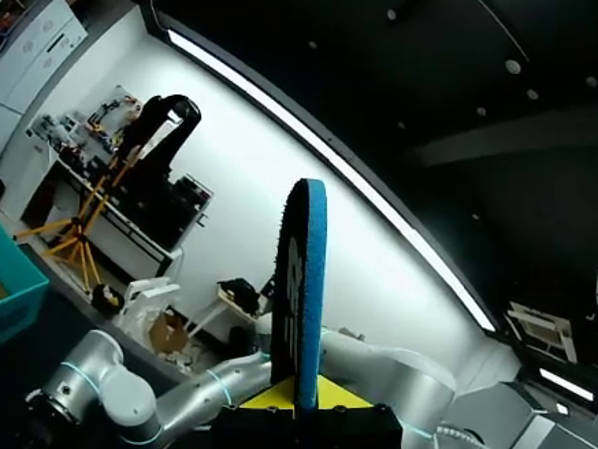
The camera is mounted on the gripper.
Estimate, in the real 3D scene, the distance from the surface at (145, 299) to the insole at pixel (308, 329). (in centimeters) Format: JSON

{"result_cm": 246.6}

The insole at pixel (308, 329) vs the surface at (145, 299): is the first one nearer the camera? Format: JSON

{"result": true}

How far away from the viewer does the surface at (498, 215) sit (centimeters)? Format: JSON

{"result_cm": 283.2}

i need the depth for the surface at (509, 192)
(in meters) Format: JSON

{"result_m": 2.433}

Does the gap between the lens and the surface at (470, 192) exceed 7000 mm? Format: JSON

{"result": false}

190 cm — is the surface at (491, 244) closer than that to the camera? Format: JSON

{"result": false}

